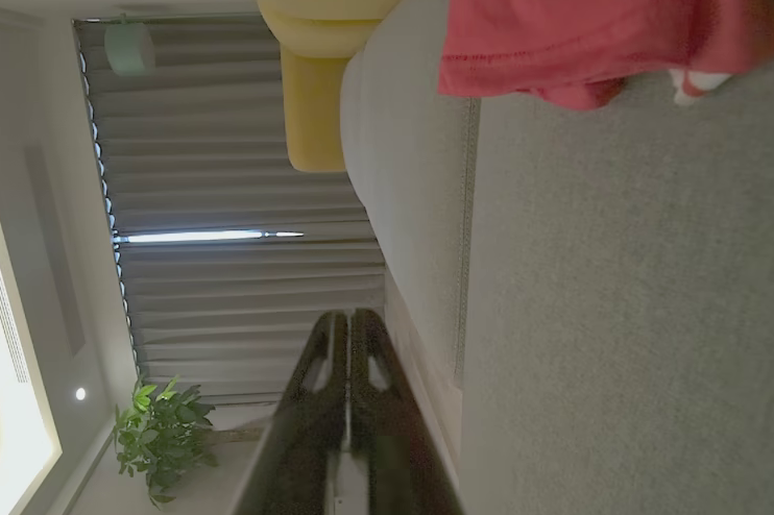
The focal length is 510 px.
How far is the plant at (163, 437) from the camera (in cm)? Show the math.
Real size ≈ 71.2 cm
Endpoints: (160, 393), (168, 501)
Size in pixels = √((168 - 160)² + (501 - 393)²) = 108 px
Depth = focal length × real size / size in pixels = 510 × 71.2 / 108 = 336.2 cm
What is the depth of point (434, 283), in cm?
64.8
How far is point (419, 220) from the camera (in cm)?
67.6
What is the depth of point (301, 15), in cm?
138.7
